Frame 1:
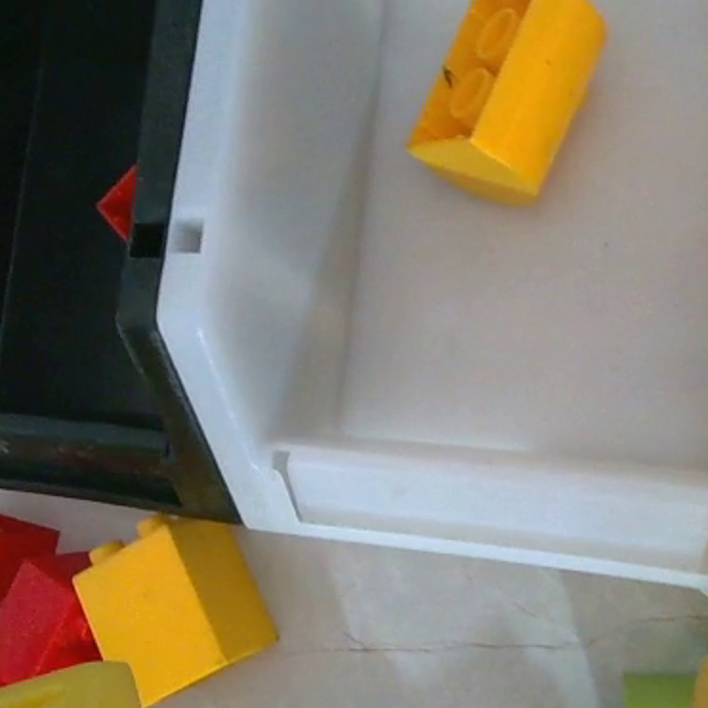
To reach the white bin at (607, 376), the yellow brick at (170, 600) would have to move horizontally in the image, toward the right.
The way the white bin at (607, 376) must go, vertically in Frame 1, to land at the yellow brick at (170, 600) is down.
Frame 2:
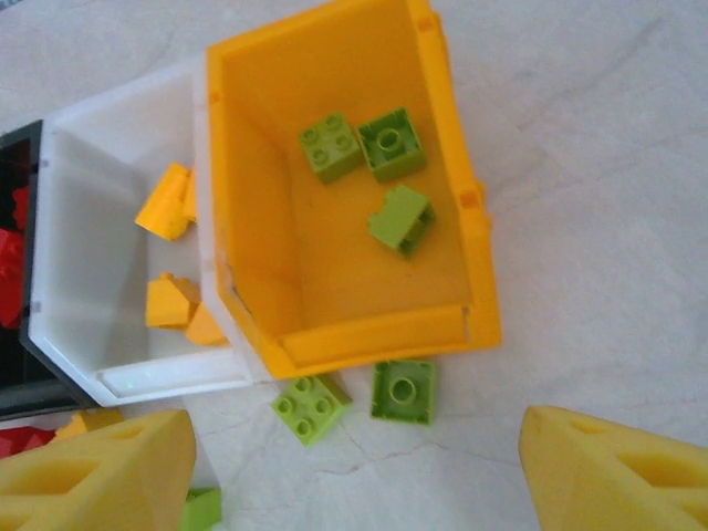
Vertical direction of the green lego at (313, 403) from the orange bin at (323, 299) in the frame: down
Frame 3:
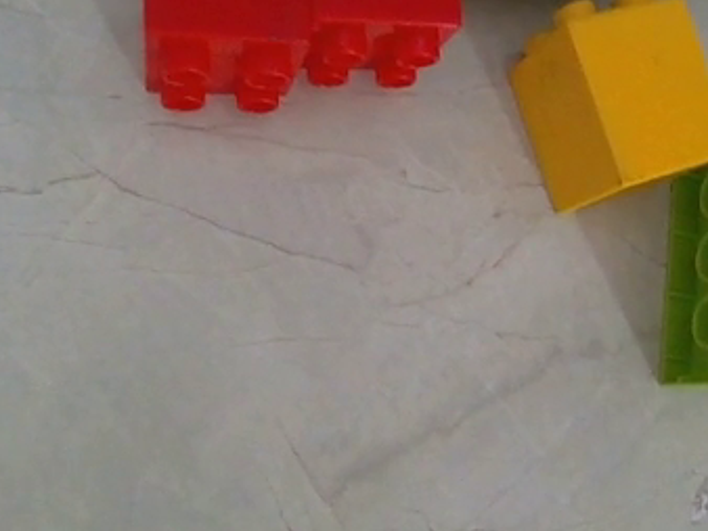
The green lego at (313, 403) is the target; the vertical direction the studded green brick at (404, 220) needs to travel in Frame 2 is down.
